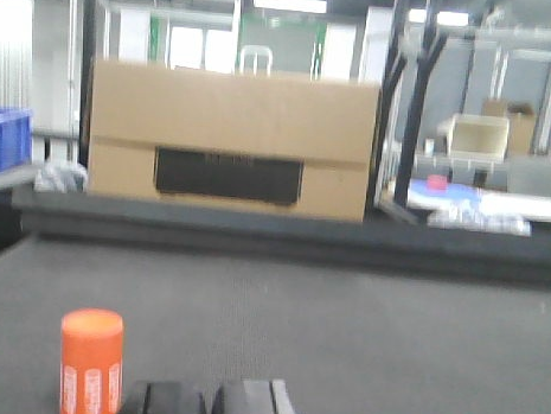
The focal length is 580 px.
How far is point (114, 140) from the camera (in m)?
0.930
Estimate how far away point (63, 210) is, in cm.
93.2
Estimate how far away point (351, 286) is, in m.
0.840
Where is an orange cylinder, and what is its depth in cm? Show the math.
Pixel: (91, 370)
Edge pixels: (61, 373), (121, 374)
Span in pixels = √((121 − 61)² + (374 − 373)²) = 60 px
Physical span ≈ 4.2 cm
Depth = focal length × physical span / span in pixels = 580 × 4.2 / 60 = 40.6 cm
